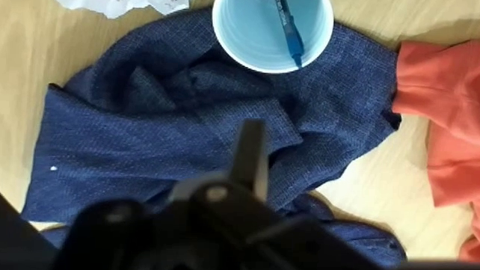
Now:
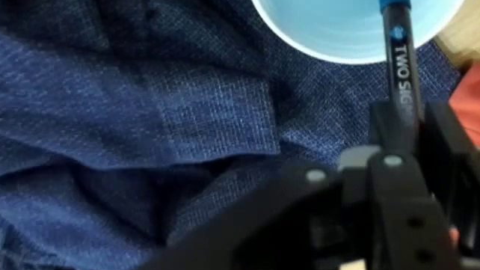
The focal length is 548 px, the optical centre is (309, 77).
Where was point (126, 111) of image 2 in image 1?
[198, 141]
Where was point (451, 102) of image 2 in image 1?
[397, 74]
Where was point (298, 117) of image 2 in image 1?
[306, 113]
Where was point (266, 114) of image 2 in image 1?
[283, 118]
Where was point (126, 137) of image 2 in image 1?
[204, 158]
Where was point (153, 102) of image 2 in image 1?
[212, 131]
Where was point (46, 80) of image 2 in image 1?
[148, 135]
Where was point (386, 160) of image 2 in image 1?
on the gripper
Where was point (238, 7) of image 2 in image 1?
hidden
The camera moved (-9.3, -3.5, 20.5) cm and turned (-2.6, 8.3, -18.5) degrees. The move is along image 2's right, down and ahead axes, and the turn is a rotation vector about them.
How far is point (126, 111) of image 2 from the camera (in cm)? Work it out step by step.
Same point in image 1: (198, 141)
Lens distortion: small
Corrected for the turn = (198, 141) rotated by (2.6, -8.3, 18.5) degrees = (103, 65)
Parallax in y = 65 − 111 = -46 px
Pixels from centre = 65 − 77 = -12 px
Depth = (focal length × move down − pixels from centre × move ahead) ÷ parallax = (548 × (-3.5) − (-12) × 20.5) ÷ (-46) = (-1918 − (-246)) ÷ (-46) = -1672 ÷ (-46) = 36.3 cm
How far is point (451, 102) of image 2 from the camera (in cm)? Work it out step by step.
Same point in image 1: (397, 74)
Lens distortion: small
Corrected for the turn = (397, 74) rotated by (2.6, -8.3, 18.5) degrees = (319, 65)
Parallax in x = 319 − 451 = -132 px
Pixels from centre = 319 − 309 = 10 px
Depth = (focal length × move right − pixels from centre × move ahead) ÷ parallax = (548 × (-9.3) − 10 × 20.5) ÷ (-132) = (-5096.4 − 205) ÷ (-132) = -5301.4 ÷ (-132) = 40.2 cm
